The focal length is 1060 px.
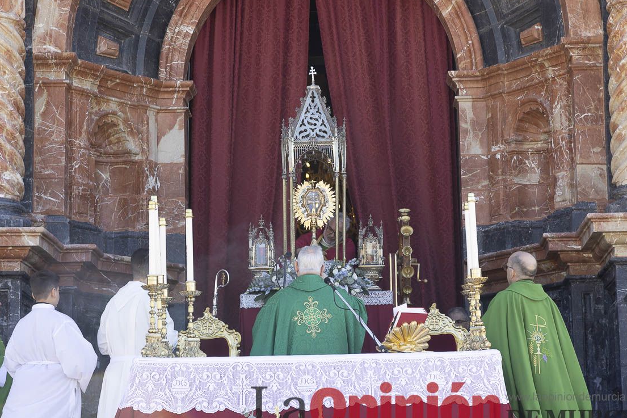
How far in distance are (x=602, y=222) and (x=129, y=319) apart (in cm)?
382

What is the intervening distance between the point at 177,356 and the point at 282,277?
102 inches

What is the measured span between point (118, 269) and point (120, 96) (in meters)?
1.81

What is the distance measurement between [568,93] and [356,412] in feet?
17.2

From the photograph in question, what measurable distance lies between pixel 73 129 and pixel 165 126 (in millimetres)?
1066

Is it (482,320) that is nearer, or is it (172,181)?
(482,320)

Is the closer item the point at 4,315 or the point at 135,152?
the point at 4,315

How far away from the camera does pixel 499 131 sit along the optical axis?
35.2ft

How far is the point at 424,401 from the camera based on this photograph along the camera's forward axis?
5978 millimetres

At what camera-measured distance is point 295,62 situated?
37.3ft

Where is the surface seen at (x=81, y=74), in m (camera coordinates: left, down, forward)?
(2.25, -1.31, 10.37)

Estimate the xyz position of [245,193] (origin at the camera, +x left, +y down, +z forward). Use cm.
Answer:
(71, -16, 1112)

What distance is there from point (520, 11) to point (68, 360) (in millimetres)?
6040

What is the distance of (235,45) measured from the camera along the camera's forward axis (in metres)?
11.4

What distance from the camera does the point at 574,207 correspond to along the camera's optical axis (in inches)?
387

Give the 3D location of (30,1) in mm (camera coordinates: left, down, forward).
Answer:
(2675, -1966, 10080)

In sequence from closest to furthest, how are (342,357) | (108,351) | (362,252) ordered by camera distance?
(342,357) < (108,351) < (362,252)

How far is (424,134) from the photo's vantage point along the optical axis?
11.1m

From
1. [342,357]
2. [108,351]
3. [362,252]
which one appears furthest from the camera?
[362,252]

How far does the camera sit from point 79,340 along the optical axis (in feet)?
23.5

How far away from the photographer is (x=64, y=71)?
1012 cm

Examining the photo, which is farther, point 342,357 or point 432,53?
point 432,53

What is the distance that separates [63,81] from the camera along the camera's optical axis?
10.1 m
